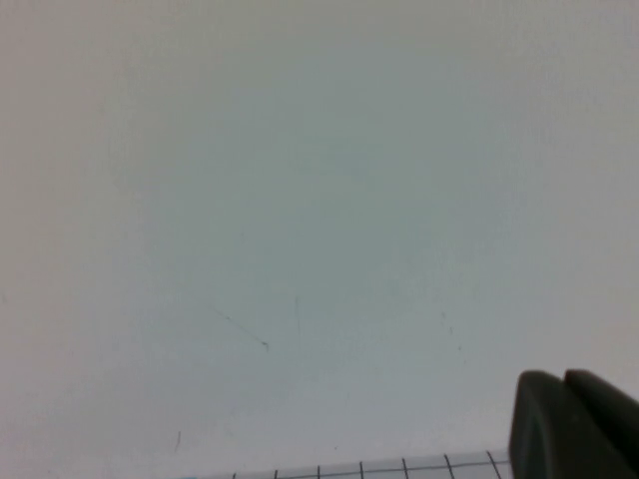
Question: The surface at x=398, y=42: more than 20 centimetres from the lens or not? (yes/no)
Answer: yes

Question: The surface at x=613, y=61: more than 20 centimetres from the lens or not? (yes/no)
Answer: yes

Question: The surface at x=311, y=33: more than 30 centimetres from the lens or not? (yes/no)
Answer: yes

Question: The surface at x=585, y=186: more than 70 centimetres from the lens or not? (yes/no)
Answer: no

Question: The surface at x=169, y=453: more than 24 centimetres from the lens or not? (yes/no)
Answer: yes

Question: The surface at x=361, y=269: more than 100 centimetres from the lens or not? (yes/no)
Answer: no

Question: I want to know how far the surface at x=97, y=156 is from the camera.
Answer: Maybe 46.0 centimetres.

Question: Distance from the surface at x=361, y=269 to the surface at x=613, y=61?
Answer: It comes to 24.0 centimetres.

